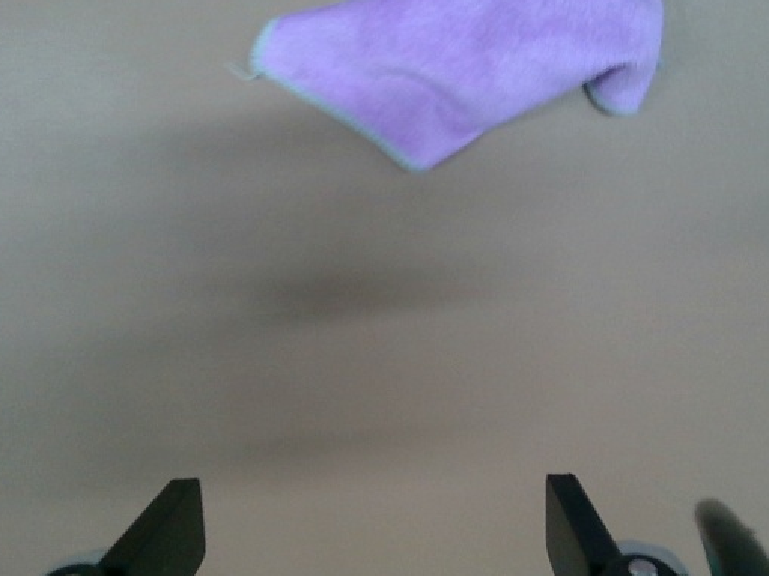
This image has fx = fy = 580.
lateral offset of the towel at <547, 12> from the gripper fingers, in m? Right: 0.086 meters.
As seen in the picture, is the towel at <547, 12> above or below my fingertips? Above.
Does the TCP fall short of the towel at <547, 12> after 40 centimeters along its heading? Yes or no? No.
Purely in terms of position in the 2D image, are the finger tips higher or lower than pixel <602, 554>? Higher.
